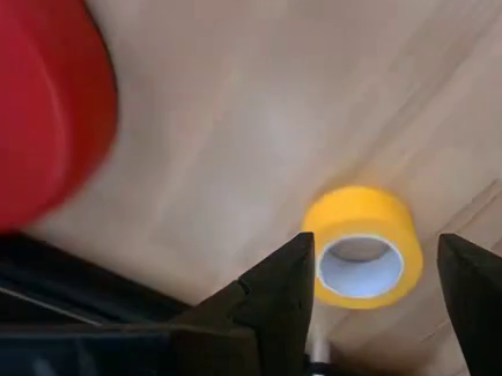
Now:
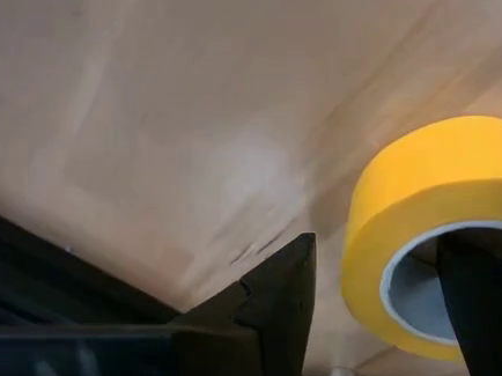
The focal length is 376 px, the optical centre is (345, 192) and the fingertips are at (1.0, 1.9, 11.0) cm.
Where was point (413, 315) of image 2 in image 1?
[338, 284]
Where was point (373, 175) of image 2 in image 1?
[313, 213]
